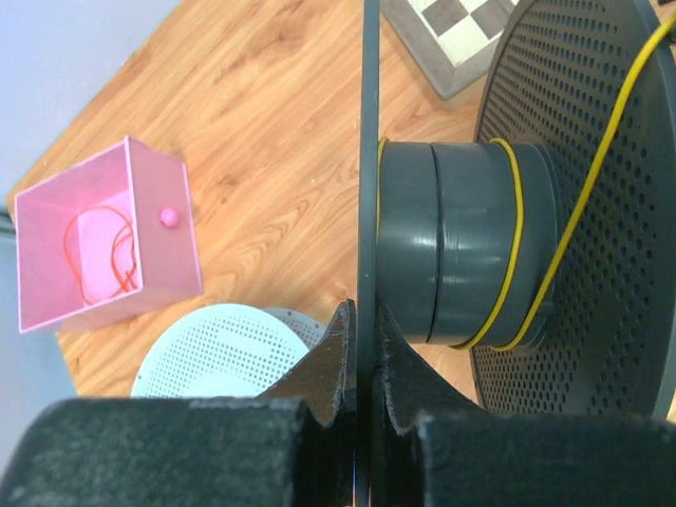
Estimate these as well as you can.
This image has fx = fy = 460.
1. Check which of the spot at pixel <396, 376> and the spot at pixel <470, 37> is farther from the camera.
The spot at pixel <470, 37>
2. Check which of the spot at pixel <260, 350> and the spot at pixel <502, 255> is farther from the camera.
The spot at pixel <260, 350>
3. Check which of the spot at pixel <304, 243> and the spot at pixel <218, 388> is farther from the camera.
The spot at pixel <304, 243>
